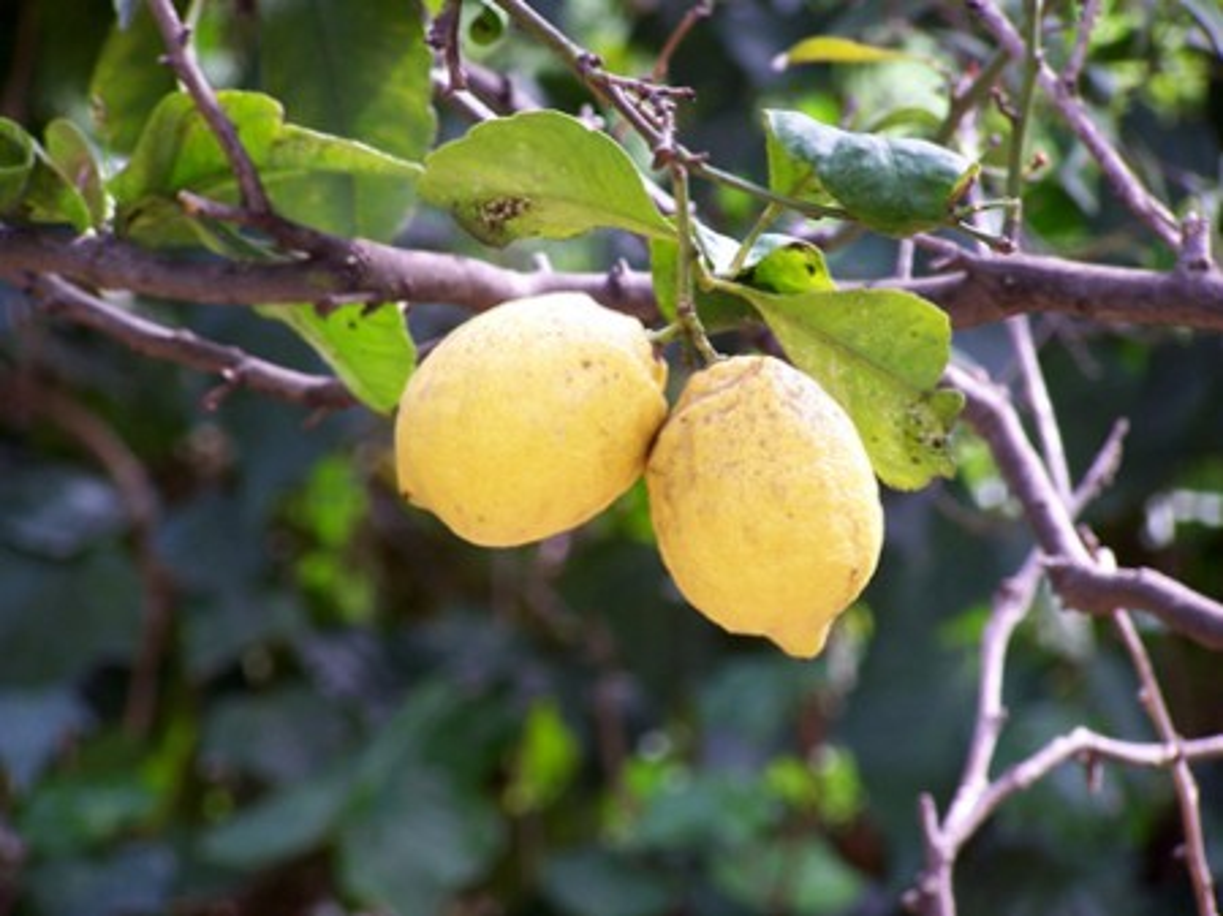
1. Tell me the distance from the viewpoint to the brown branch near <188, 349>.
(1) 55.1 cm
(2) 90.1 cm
(2) 90.1 cm
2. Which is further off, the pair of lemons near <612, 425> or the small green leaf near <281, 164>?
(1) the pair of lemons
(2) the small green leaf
(2) the small green leaf
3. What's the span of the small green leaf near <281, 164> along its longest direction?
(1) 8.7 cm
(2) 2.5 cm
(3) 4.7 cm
(1) 8.7 cm
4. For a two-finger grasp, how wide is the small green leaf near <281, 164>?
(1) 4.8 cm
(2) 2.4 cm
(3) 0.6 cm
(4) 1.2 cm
(1) 4.8 cm
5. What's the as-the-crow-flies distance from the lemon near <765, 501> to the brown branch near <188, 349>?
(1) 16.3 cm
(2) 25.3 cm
(2) 25.3 cm
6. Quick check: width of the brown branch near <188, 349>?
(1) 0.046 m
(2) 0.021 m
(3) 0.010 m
(3) 0.010 m
